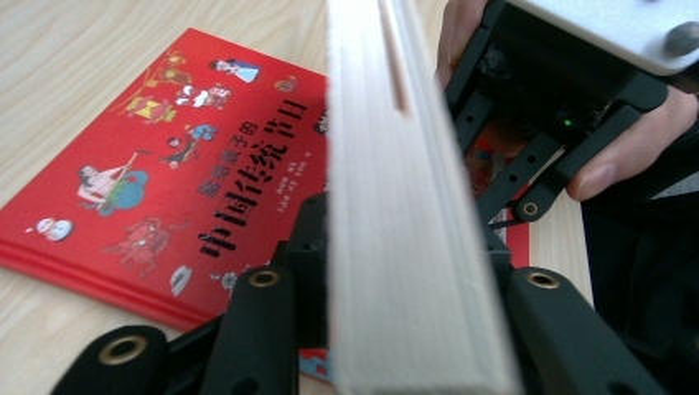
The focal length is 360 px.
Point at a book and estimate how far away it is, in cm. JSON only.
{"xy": [155, 209], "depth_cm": 16.8}
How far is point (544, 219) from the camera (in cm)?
22.4
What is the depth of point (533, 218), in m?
0.140
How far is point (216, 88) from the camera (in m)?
0.216
